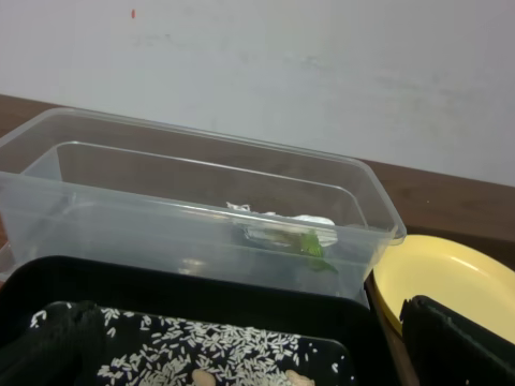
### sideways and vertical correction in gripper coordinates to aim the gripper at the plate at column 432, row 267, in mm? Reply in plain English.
You'd move 203 millimeters to the right and 171 millimeters down.

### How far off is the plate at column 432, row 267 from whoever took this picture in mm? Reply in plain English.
Its depth is about 385 millimeters.

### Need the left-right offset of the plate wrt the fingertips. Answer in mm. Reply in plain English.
Something like 203 millimeters to the right.

